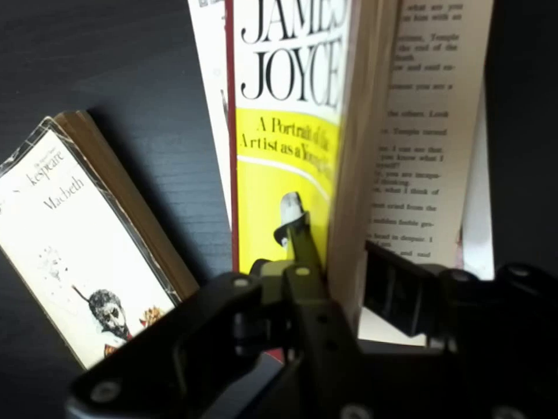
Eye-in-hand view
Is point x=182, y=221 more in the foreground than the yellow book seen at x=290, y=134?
nope
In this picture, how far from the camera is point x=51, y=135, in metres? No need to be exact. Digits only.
0.24
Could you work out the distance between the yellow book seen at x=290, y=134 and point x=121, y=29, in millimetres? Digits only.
137
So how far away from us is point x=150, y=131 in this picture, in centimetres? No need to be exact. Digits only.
24
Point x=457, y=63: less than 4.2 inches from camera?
nope
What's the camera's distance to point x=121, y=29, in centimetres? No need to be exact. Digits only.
23
